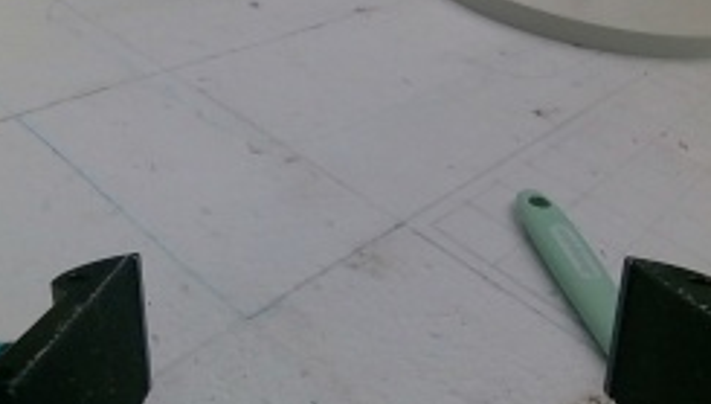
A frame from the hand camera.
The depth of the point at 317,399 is 14.4cm.
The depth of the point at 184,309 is 16.0cm.
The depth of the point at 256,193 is 20.4cm.
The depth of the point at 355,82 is 27.8cm.
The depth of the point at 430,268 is 18.6cm.
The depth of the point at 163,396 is 13.8cm.
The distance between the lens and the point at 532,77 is 30.6cm.
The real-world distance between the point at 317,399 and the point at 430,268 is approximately 5.9cm.
